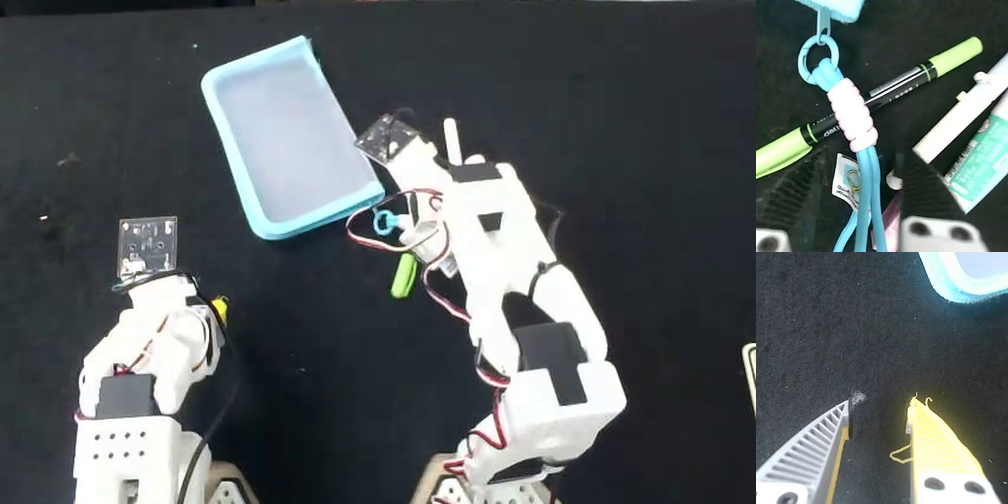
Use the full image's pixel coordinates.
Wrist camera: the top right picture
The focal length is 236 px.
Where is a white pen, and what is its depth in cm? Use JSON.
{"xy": [958, 118], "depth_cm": 12.6}
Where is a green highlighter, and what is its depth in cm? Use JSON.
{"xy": [774, 155], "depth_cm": 12.4}
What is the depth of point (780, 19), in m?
0.114
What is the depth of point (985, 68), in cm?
12.9
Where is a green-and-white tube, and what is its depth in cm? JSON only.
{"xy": [989, 157], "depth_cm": 13.0}
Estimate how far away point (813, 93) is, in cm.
12.5
